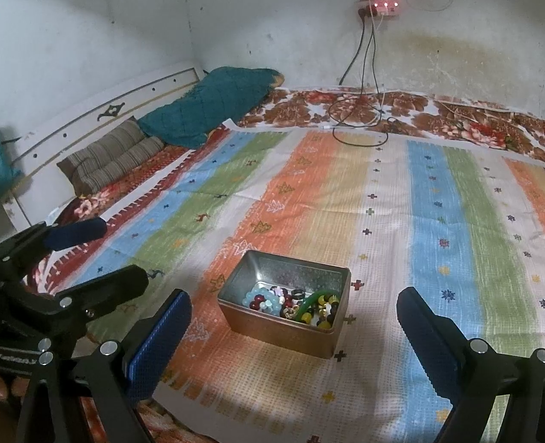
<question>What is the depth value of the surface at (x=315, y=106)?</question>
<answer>About 97.9 centimeters.</answer>
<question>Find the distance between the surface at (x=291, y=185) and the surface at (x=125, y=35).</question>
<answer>Around 107.3 centimeters.</answer>
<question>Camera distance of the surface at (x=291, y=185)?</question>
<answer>Maybe 58.9 centimeters.</answer>
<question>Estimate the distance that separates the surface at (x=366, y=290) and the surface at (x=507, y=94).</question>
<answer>They're about 110.4 centimeters apart.</answer>
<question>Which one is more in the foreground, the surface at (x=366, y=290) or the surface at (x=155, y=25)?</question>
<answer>The nearer one is the surface at (x=366, y=290).</answer>
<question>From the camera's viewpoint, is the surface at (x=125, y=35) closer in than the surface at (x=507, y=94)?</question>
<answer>no</answer>
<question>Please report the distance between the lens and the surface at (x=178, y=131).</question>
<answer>90.8 centimeters.</answer>
